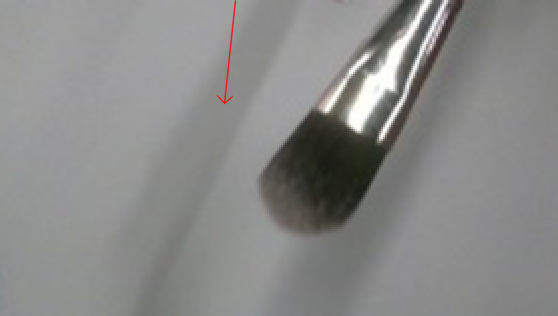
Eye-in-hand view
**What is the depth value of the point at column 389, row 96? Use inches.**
Roughly 5.4 inches

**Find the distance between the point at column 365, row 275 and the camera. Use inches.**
Roughly 7.4 inches

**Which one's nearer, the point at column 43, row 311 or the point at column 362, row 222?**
The point at column 43, row 311

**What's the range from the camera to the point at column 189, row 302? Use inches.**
Roughly 6.9 inches

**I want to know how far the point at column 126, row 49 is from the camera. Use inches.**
Roughly 8.0 inches

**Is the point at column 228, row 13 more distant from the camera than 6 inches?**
Yep

